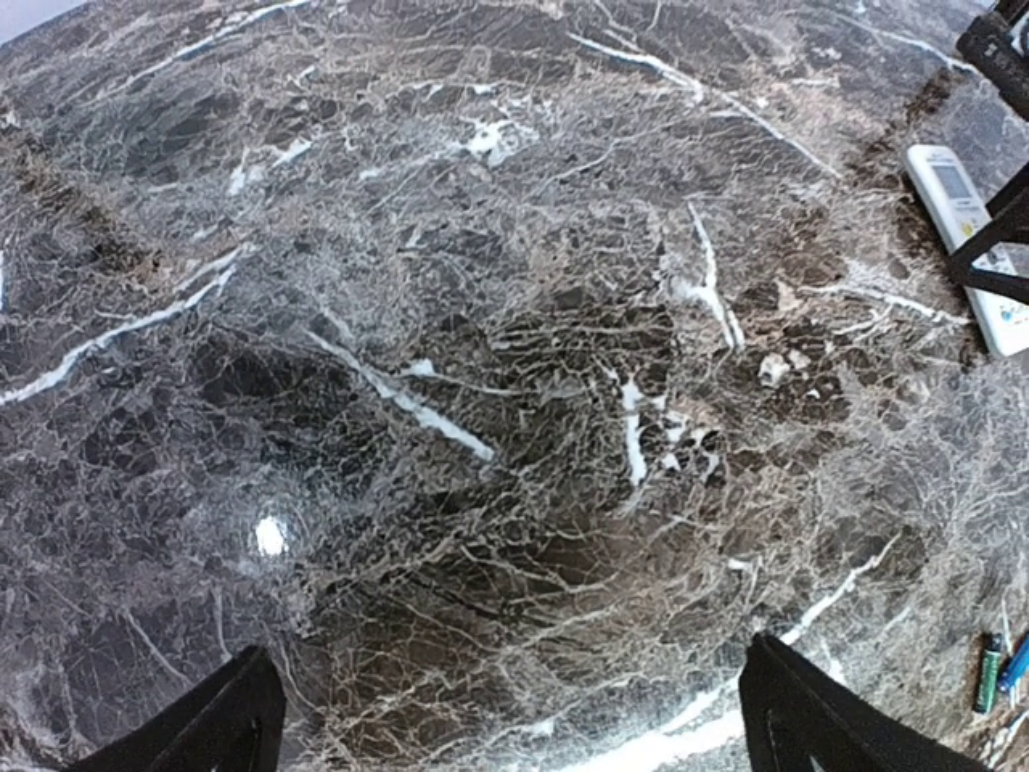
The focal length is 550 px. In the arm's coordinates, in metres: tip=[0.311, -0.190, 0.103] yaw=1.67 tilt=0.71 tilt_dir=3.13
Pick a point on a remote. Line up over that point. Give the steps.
Remote: pixel (952, 200)
Spot straight below the gripper: (487, 620)
Offset right in the image ≈ 0.263 m
Offset up in the image ≈ 0.188 m
Image right, in the arm's axes = (cos(yaw), sin(yaw)) = (cos(1.67), sin(1.67)) = (-0.099, 0.995)
Image up, in the arm's axes = (-sin(yaw), cos(yaw)) = (-0.995, -0.099)
Move = offset right × image right + offset up × image up = 0.263 × (-0.099, 0.995) + 0.188 × (-0.995, -0.099) = (-0.213, 0.243) m
Target = tip + move = (0.311, -0.190) + (-0.213, 0.243) = (0.098, 0.053) m
Length of the move = √((-0.213)² + 0.243²) = 0.323 m
Lined up already (within 0.02 m)? 0.323 ≥ 0.02, so no
